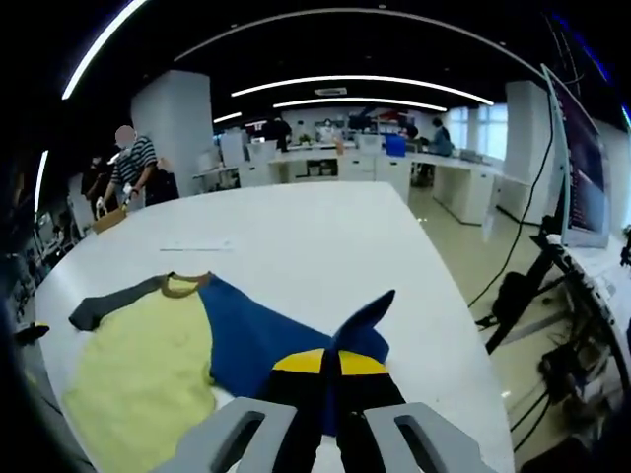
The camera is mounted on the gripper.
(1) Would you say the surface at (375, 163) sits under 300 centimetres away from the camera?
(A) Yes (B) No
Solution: (A)
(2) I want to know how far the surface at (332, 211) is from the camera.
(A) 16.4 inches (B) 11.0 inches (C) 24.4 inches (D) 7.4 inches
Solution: (C)
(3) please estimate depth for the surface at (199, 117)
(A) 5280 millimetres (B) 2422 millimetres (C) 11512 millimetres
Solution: (B)
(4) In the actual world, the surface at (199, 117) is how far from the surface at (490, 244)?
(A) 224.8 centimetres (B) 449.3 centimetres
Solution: (B)
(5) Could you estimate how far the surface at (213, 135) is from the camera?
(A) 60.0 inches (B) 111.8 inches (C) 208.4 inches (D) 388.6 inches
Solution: (B)
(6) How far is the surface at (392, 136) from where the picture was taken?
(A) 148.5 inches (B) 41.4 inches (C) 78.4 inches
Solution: (C)
